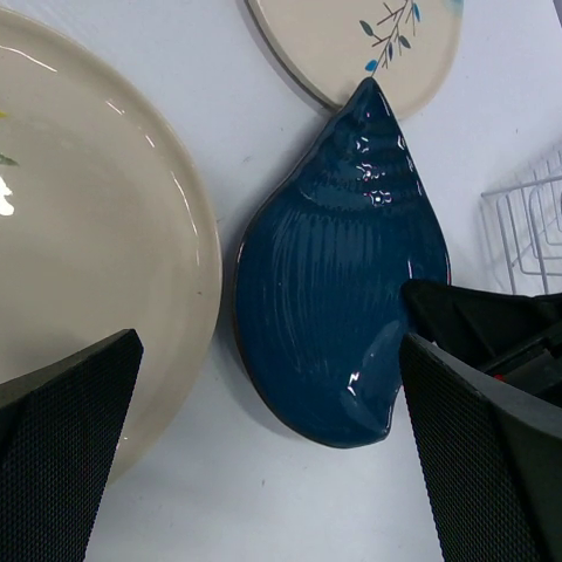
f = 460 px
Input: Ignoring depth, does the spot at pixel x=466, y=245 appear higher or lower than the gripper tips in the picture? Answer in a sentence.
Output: In the picture, the spot at pixel x=466, y=245 appears higher than the gripper tips.
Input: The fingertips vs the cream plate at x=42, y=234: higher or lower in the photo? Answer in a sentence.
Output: In the photo, the fingertips appear lower than the cream plate at x=42, y=234.
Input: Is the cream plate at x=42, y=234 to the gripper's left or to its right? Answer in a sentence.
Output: Horizontally, the cream plate at x=42, y=234 is offset from the gripper to the left.
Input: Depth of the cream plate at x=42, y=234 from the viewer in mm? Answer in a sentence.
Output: The camera is separated from the cream plate at x=42, y=234 by 189 mm.
